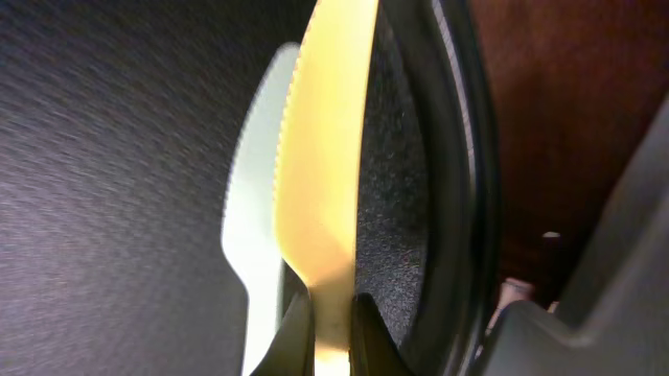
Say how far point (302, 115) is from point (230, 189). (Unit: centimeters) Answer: Just about 4 cm.
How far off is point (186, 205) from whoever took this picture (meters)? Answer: Depth: 0.12 m.
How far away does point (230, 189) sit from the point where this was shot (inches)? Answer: I'd estimate 5 in.
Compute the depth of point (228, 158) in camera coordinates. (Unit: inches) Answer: Roughly 4 in from the viewpoint.
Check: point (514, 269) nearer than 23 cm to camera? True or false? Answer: True
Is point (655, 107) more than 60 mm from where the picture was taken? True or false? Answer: True
